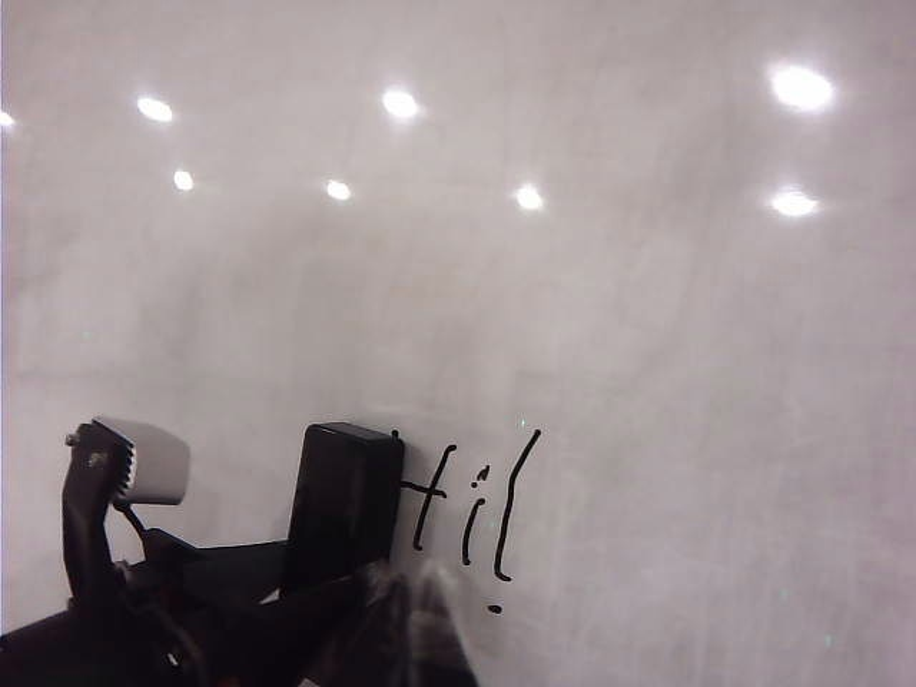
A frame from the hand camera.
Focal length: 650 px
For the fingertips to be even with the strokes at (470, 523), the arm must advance 173 millimetres.
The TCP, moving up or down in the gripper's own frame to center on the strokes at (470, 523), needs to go 128 millimetres down.
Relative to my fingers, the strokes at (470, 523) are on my right.
